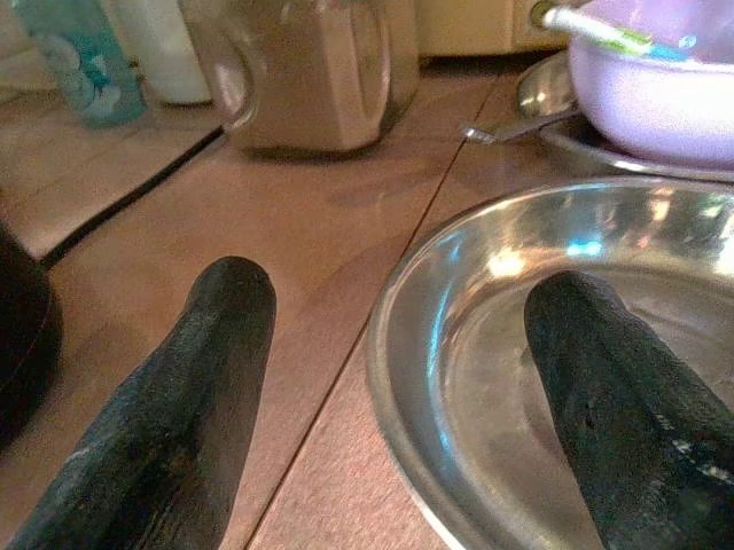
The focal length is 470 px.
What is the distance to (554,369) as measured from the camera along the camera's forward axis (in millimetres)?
91

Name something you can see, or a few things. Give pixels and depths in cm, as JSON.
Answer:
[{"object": "steel bowl", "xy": [516, 379], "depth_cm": 15.3}]

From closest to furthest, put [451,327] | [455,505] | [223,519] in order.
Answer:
[223,519] < [455,505] < [451,327]

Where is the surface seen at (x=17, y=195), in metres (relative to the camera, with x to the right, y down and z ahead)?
(-0.260, -0.057, 0.338)

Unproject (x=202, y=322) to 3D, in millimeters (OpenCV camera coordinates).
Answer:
(-28, 8, 76)

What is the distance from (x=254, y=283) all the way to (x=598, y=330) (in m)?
0.064

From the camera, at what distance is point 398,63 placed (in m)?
0.283

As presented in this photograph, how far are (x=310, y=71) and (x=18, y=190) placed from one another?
25.3 cm

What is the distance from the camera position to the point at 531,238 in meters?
0.181

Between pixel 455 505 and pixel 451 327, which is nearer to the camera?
pixel 455 505

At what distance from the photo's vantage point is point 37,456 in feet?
0.551

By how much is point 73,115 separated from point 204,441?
0.514 meters

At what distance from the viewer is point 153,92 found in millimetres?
430

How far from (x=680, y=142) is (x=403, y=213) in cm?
12.5

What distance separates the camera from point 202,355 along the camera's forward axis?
69 mm

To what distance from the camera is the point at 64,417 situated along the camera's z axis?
17.9 centimetres

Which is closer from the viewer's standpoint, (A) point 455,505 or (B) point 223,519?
(B) point 223,519

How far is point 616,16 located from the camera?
9.63 inches
